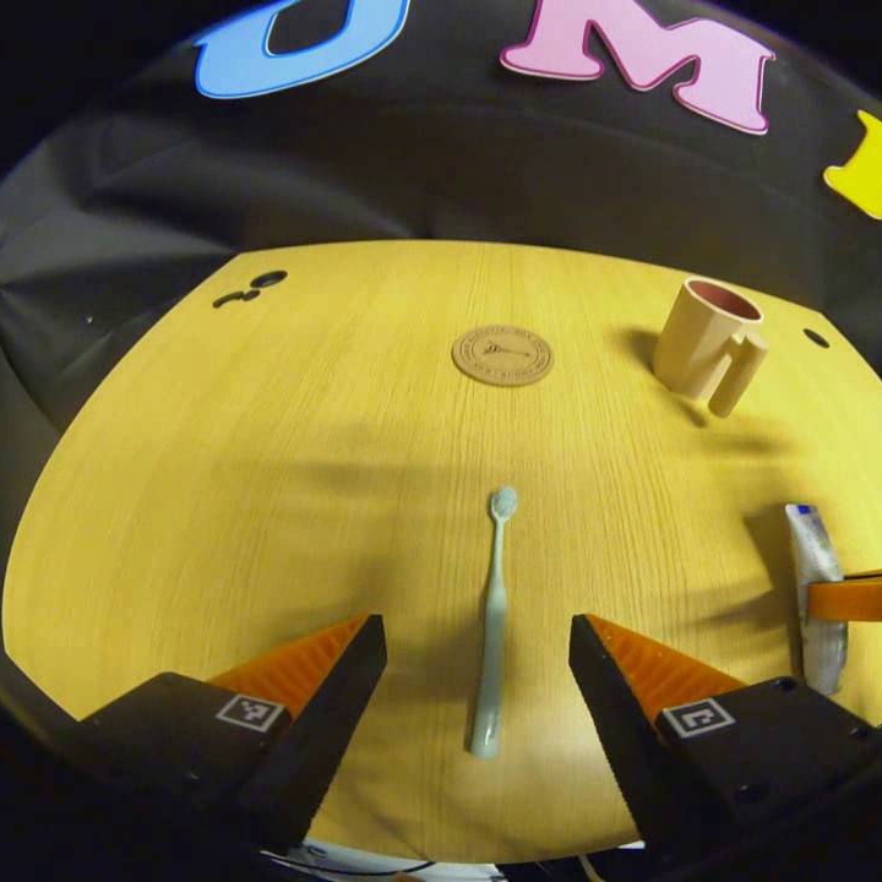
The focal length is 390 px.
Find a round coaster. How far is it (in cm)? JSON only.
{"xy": [502, 355], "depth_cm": 34.4}
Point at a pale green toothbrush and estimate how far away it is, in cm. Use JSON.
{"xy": [490, 625], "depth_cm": 18.5}
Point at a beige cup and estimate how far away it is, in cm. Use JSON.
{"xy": [703, 346], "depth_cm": 27.9}
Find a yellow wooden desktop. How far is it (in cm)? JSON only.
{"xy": [289, 466], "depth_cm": 24.5}
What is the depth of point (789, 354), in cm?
43.2
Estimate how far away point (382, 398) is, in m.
0.30
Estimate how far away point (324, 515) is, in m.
0.22
